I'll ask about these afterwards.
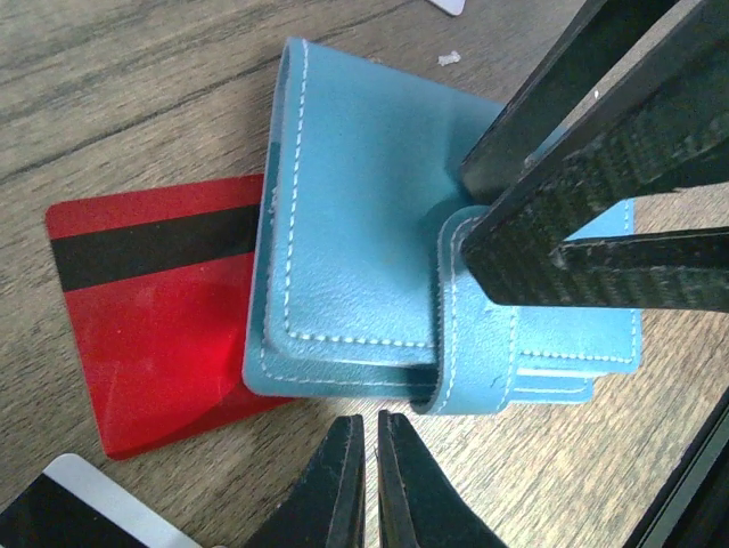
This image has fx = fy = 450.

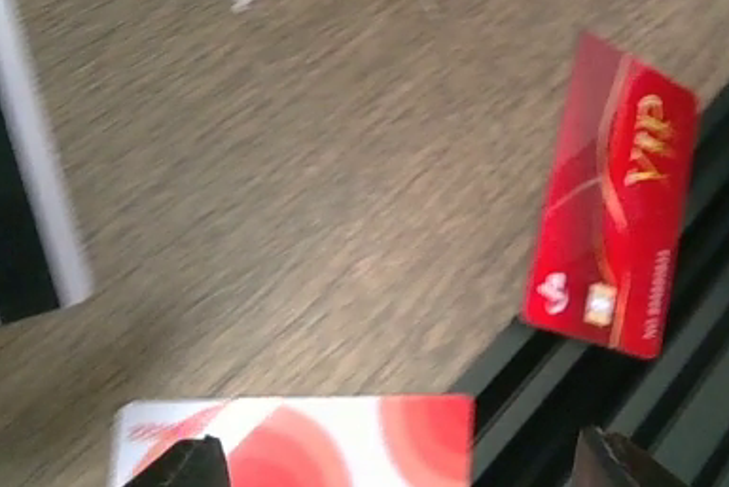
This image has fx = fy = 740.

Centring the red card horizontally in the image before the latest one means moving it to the right.
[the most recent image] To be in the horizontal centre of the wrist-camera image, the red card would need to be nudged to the left.
